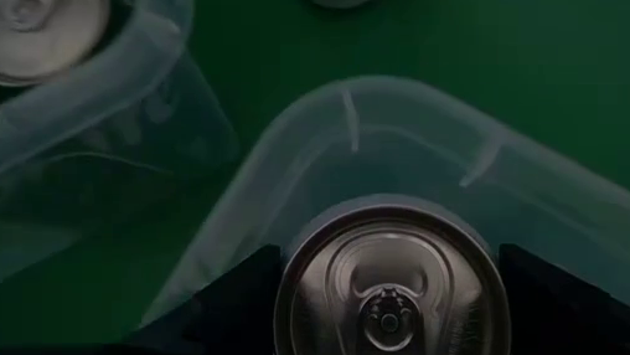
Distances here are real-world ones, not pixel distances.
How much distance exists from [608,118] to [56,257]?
1.159 feet

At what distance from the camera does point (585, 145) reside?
0.24 meters

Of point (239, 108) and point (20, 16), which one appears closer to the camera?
point (20, 16)

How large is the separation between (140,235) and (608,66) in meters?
0.32

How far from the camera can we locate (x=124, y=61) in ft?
0.37

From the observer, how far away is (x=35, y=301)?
0.25m

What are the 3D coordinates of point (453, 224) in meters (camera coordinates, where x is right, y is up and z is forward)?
(0.033, -0.011, 0.095)

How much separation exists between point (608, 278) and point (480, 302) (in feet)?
0.60

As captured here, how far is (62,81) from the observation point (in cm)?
11.1

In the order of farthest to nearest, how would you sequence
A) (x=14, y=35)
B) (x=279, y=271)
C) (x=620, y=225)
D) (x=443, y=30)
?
(x=443, y=30), (x=620, y=225), (x=14, y=35), (x=279, y=271)

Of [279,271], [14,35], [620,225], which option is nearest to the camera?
[279,271]

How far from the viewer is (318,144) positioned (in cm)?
25.5

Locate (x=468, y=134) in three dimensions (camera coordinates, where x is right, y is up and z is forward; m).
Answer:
(0.096, 0.027, 0.249)

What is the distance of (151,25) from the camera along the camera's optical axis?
11.3 centimetres

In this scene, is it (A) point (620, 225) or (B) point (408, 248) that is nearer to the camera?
(B) point (408, 248)

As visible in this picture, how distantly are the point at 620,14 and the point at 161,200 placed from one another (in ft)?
1.06

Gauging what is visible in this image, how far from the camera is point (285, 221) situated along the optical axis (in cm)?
24.7

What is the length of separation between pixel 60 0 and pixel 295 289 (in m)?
0.13

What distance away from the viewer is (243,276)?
8.4cm

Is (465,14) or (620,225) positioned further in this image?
(465,14)

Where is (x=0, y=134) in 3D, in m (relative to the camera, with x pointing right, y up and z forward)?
(-0.082, 0.011, 0.110)

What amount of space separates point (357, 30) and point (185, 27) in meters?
0.18

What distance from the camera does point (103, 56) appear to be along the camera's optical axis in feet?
0.37
